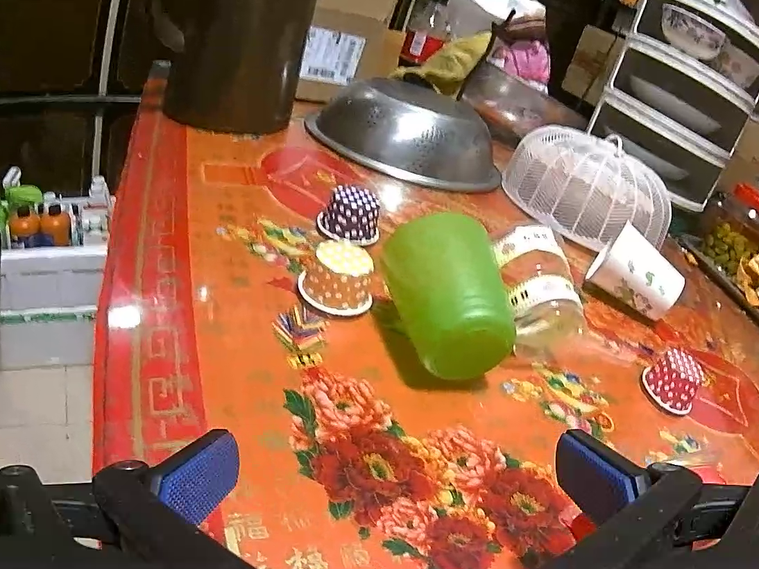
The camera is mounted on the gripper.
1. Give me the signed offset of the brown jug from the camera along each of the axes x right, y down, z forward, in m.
(-0.155, -0.302, 0.448)
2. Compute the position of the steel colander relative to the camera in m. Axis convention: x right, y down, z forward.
(0.012, -0.186, 0.541)
